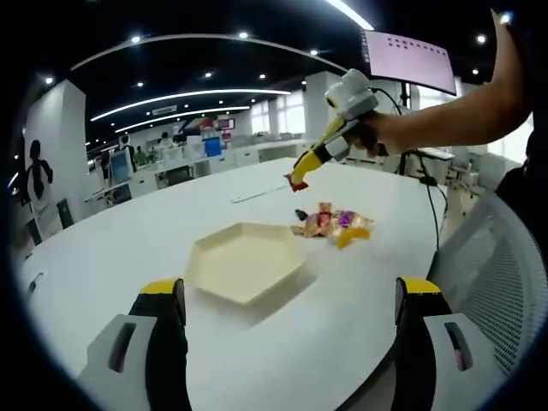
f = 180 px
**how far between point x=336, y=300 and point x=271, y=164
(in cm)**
About 108.4 cm apart.

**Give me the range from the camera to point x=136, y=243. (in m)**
I'd estimate 0.370 m.

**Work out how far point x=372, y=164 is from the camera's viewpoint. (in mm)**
Looks like 4374 mm.

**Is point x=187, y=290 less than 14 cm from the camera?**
no

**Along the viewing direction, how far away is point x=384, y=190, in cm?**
Roughly 61.9 cm.

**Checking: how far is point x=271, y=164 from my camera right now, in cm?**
I'd say 121.6 cm.

